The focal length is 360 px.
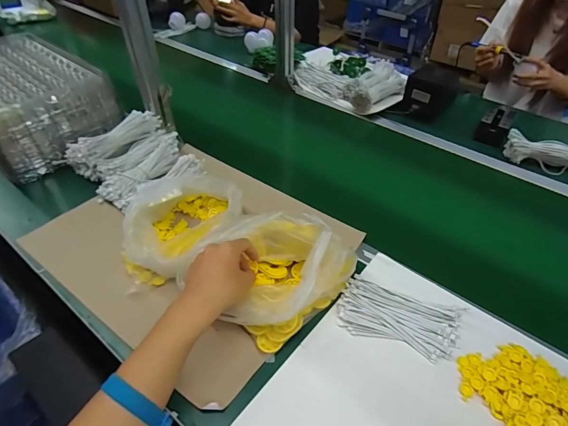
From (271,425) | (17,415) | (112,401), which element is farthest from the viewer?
(17,415)

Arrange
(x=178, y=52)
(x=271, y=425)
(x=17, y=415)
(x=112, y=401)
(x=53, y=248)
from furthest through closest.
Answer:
(x=178, y=52) → (x=17, y=415) → (x=53, y=248) → (x=271, y=425) → (x=112, y=401)

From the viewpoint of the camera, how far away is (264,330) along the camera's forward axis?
50.0 cm

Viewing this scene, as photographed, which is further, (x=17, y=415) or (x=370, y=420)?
(x=17, y=415)

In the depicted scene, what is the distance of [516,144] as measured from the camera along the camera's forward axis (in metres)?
0.785

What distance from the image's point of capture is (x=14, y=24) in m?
1.502

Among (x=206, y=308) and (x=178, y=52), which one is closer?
(x=206, y=308)

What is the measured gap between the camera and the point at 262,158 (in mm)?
1779

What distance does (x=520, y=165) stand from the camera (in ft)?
2.646

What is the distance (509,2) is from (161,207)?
4.039ft

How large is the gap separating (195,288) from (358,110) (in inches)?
28.53

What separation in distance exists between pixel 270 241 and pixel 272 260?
0.029m

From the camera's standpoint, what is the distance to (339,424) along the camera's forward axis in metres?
0.436

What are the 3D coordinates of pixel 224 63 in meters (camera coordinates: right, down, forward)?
(-0.261, -0.662, 1.606)

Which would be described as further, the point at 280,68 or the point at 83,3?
the point at 83,3

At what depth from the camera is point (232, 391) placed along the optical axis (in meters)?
0.453

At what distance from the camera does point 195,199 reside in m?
0.707

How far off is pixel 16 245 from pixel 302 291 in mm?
517

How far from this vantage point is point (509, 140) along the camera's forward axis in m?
0.802

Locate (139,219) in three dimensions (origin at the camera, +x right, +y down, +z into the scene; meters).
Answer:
(-0.228, 0.010, 0.584)

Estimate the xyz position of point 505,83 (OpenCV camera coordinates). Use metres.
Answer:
(0.777, -0.453, 1.200)

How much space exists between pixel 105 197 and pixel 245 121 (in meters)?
1.124

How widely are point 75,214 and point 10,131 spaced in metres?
0.191
